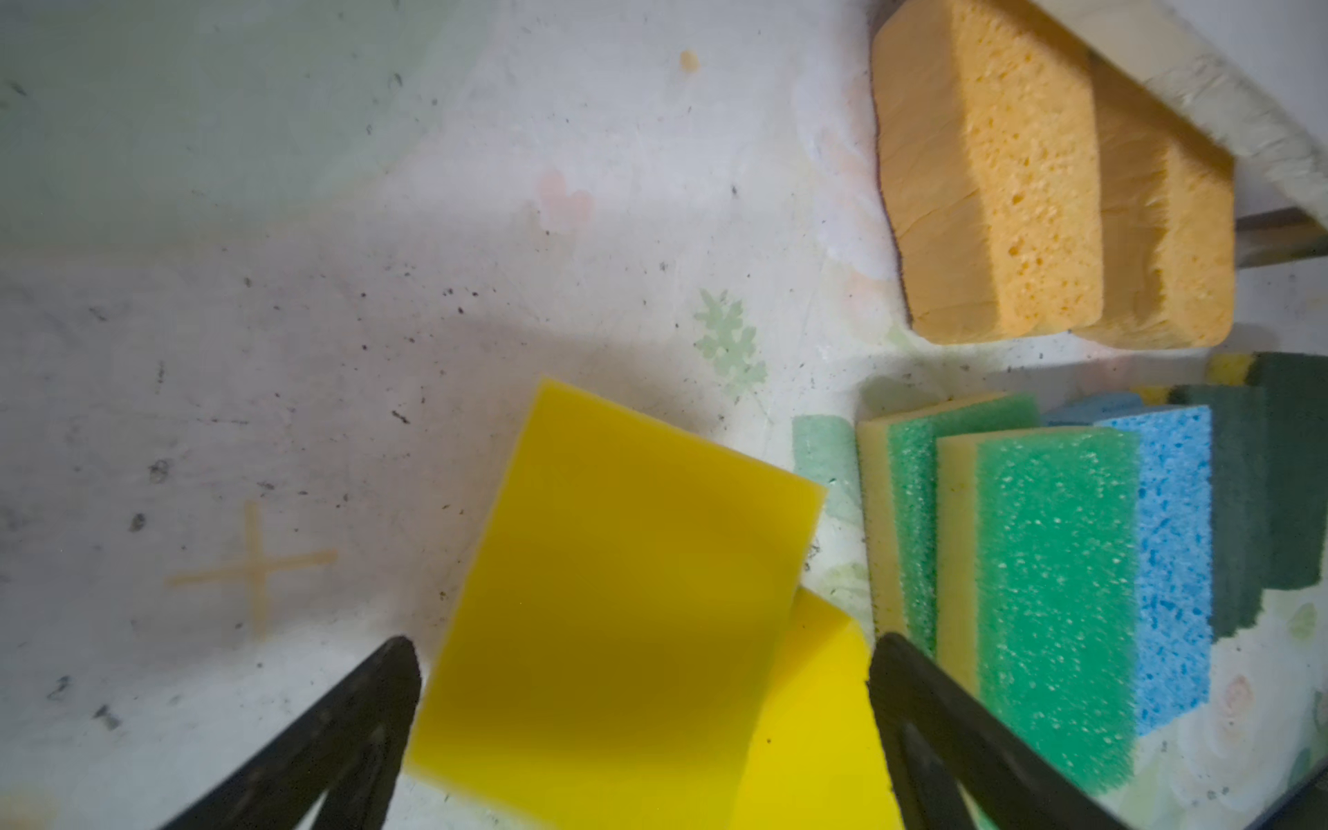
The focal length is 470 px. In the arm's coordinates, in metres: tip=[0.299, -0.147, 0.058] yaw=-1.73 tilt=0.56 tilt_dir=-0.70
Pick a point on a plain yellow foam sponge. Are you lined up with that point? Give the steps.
Plain yellow foam sponge: pixel (597, 689)
Where the gripper would land: (636, 657)
Error right in the image ≈ -0.008 m
Error up in the image ≈ -0.006 m
Image right, in the arm's axes = (cos(yaw), sin(yaw)) = (cos(-1.73), sin(-1.73)) = (-0.159, -0.987)
Image up, in the arm's axes = (-sin(yaw), cos(yaw)) = (0.987, -0.159)
Move = error right · image right + error up · image up = -0.008 · (-0.159, -0.987) + (-0.006) · (0.987, -0.159) = (-0.005, 0.009) m
Goal = tip + move = (0.299, -0.147) + (-0.005, 0.009) = (0.294, -0.138) m
Length of the move = √((-0.005)² + 0.009²) = 0.010 m
Lined up (within 0.02 m)? 0.010 < 0.02, so yes
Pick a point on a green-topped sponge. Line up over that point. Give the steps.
Green-topped sponge: pixel (1035, 491)
Where the gripper would land: (636, 657)
Error right in the image ≈ 0.128 m
Error up in the image ≈ 0.025 m
Image right, in the arm's axes = (cos(yaw), sin(yaw)) = (cos(-1.73), sin(-1.73)) = (-0.159, -0.987)
Image up, in the arm's axes = (-sin(yaw), cos(yaw)) = (0.987, -0.159)
Move = error right · image right + error up · image up = 0.128 · (-0.159, -0.987) + 0.025 · (0.987, -0.159) = (0.004, -0.130) m
Goal = tip + move = (0.299, -0.147) + (0.004, -0.130) = (0.303, -0.277) m
Length of the move = √(0.004² + (-0.130)²) = 0.130 m
Lined up before the move (within 0.02 m)? 0.130 ≥ 0.02, so no
